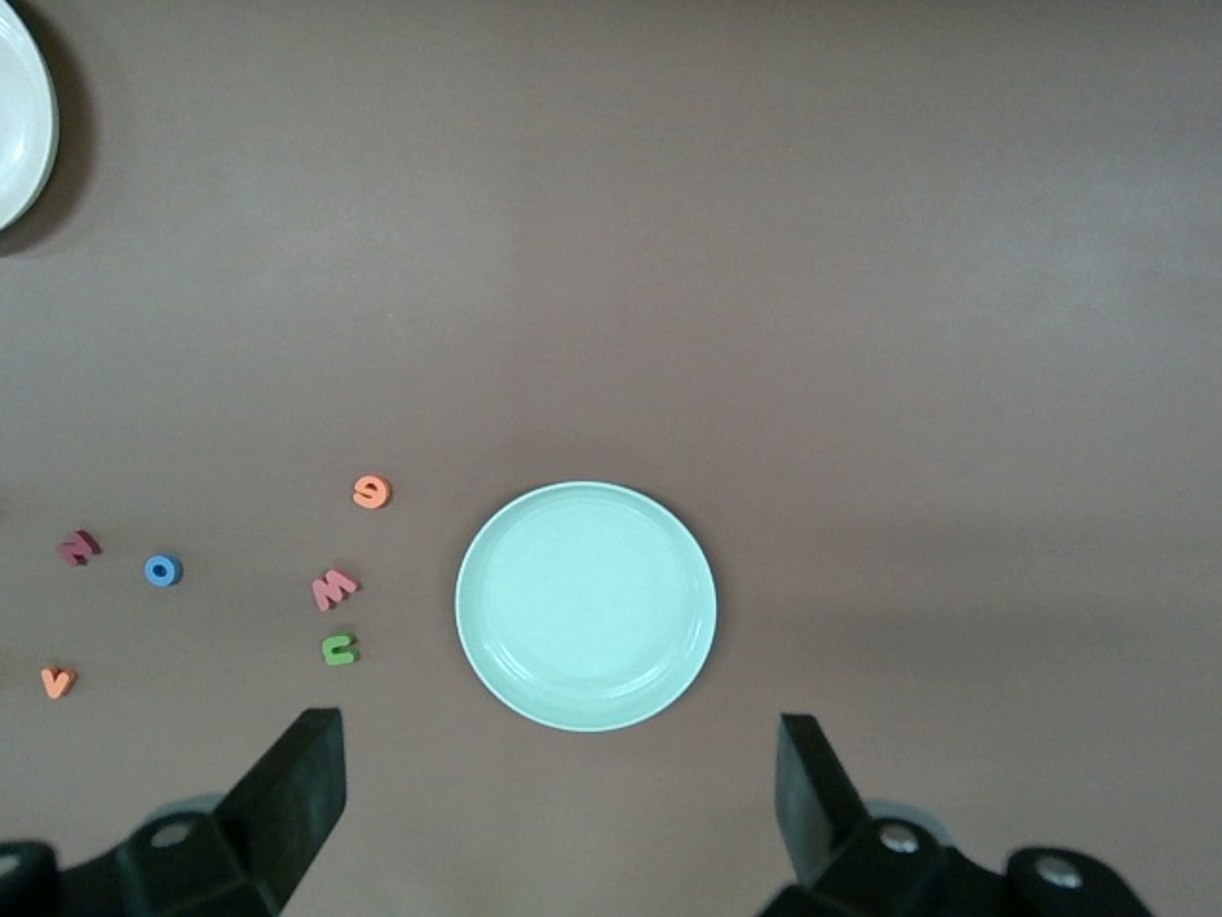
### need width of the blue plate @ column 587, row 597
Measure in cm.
Around 19.6 cm across.

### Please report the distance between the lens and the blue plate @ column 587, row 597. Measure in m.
0.578 m from the camera.

